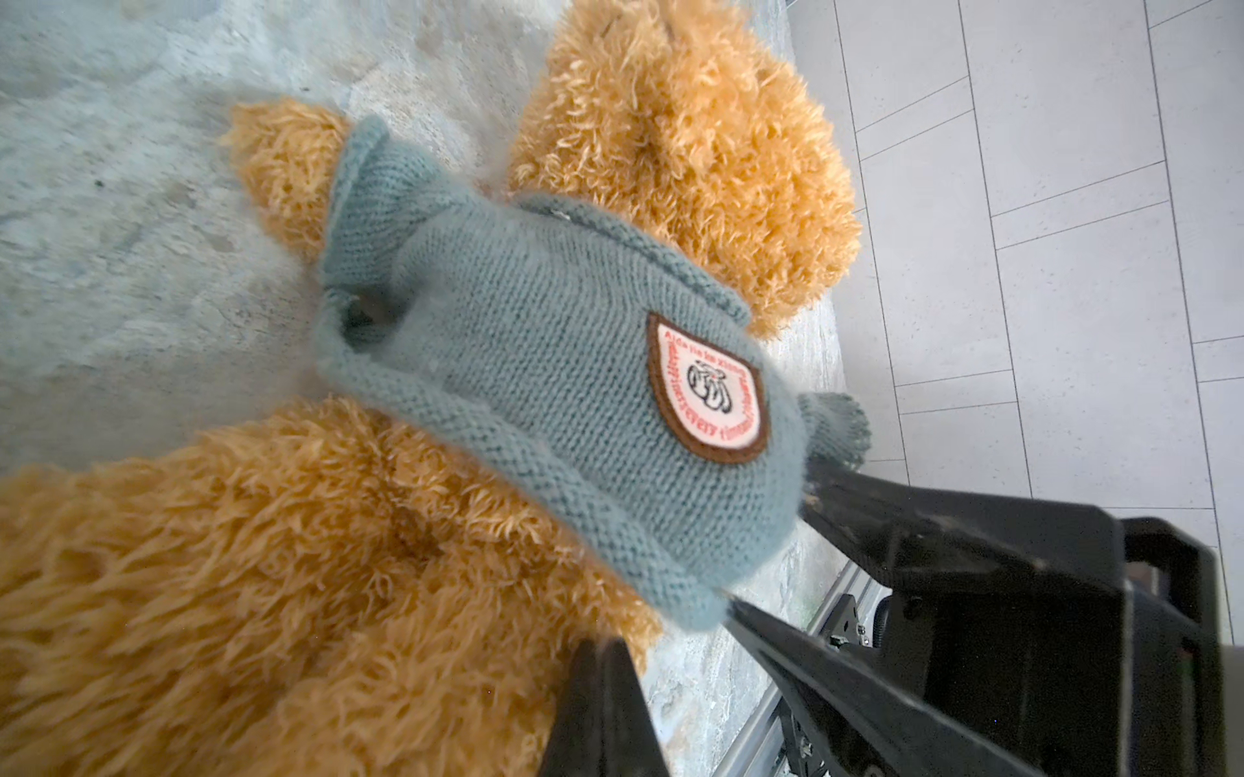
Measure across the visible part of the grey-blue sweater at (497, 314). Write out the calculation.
True size ≈ 13.8 cm
Edges: (331, 199), (796, 520)
Size in the image = √((796 - 331)² + (520 - 199)²) = 565 px
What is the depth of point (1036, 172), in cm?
49.8
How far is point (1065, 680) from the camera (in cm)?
10.5
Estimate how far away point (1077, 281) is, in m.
0.489
